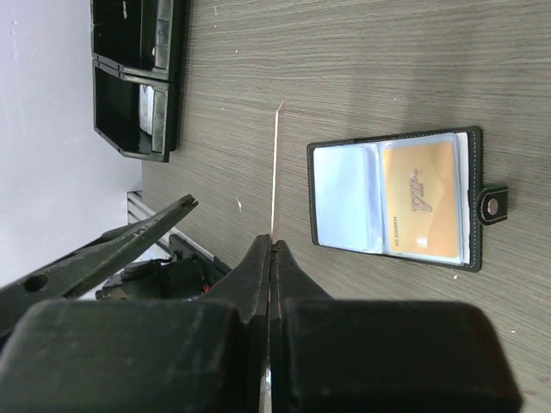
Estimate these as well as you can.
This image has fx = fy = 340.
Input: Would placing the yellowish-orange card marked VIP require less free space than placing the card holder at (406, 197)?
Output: Yes.
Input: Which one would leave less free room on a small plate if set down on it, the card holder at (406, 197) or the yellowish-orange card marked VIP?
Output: The card holder.
